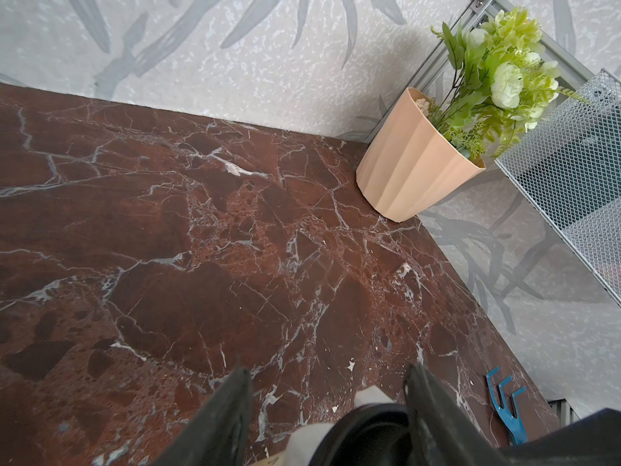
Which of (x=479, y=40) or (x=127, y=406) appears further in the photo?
(x=479, y=40)

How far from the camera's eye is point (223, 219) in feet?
1.088

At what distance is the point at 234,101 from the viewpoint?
1.505 feet

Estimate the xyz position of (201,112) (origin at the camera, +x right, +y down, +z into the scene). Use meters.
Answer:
(-0.177, -0.185, 0.442)

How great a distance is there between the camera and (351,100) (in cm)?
60.8

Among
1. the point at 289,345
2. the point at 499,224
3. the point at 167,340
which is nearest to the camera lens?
the point at 167,340

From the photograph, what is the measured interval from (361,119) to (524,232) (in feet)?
1.503

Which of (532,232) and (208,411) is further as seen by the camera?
(532,232)

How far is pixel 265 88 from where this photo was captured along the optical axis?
470mm

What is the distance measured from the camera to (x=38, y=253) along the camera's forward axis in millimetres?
222

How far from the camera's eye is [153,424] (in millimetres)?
201

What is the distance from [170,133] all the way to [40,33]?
13.5 centimetres

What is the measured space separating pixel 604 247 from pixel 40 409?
68.4 centimetres

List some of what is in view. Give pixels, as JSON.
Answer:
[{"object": "leak-proof paper", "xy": [368, 397]}]

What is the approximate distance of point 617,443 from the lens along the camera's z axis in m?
0.101

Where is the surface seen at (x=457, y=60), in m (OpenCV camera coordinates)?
(0.243, -0.266, 0.413)

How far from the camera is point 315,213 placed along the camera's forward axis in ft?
1.420

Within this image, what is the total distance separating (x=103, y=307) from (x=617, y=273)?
67.2 centimetres
